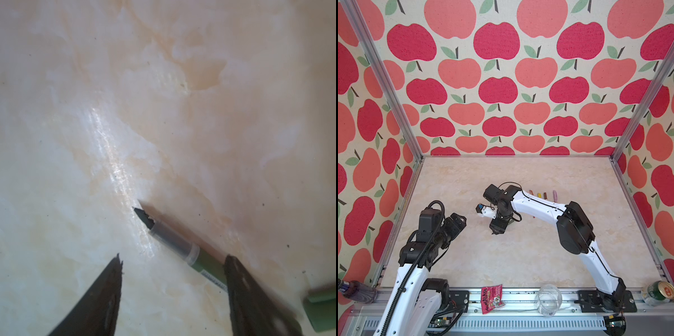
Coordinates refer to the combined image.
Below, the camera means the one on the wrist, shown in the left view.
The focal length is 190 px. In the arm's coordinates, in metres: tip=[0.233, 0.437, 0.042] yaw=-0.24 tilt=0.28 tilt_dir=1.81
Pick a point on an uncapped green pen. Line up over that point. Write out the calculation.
Uncapped green pen: pixel (175, 242)
Going straight down, the gripper lands at: (175, 243)
Gap right in the image ≈ 0.000 m
Gap up in the image ≈ 0.001 m
Image right, in the arm's axes = (cos(yaw), sin(yaw)) = (cos(-0.24), sin(-0.24)) = (0.971, -0.238)
Image up, in the arm's axes = (-sin(yaw), cos(yaw)) = (0.238, 0.971)
Move = gap right × image right + gap up × image up = 0.000 × (0.971, -0.238) + 0.001 × (0.238, 0.971) = (0.000, 0.001) m
Target = tip + move = (0.233, 0.437) + (0.000, 0.001) = (0.233, 0.438) m
Distance to move = √(0.000² + 0.001²) = 0.001 m
Lined up already (within 0.02 m)? 0.001 < 0.02, so yes
